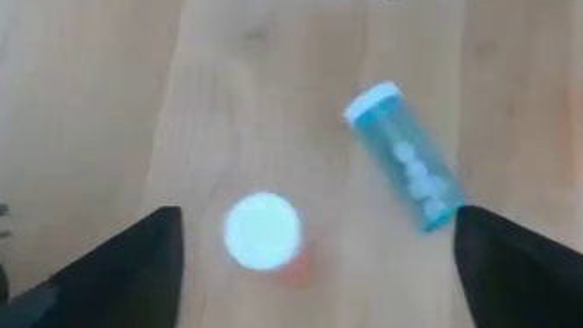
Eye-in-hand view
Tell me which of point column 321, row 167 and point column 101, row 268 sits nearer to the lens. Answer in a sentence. Checking point column 321, row 167 against point column 101, row 268, the one with less depth is point column 101, row 268.
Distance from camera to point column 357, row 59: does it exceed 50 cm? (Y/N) N.
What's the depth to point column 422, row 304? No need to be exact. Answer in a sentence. Point column 422, row 304 sits 24 cm from the camera.
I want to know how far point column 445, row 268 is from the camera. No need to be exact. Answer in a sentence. From where the picture was taken, point column 445, row 268 is about 24 cm away.
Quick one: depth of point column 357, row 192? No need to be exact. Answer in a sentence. The image puts point column 357, row 192 at a depth of 25 cm.
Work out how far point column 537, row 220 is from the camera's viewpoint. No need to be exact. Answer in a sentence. Judging by eye, point column 537, row 220 is 24 cm from the camera.
